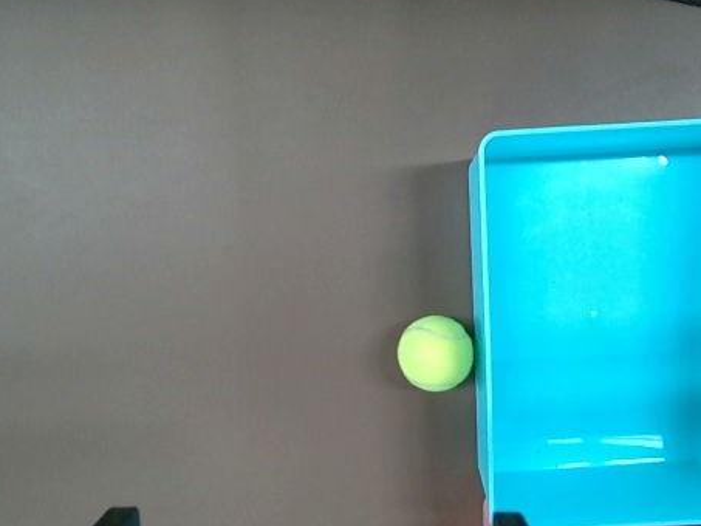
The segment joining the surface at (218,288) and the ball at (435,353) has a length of 20.7 cm.
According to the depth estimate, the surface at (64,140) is 55.2 cm from the camera.
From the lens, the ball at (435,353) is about 50.3 cm away.
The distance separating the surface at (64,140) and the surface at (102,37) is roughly 9.7 cm.
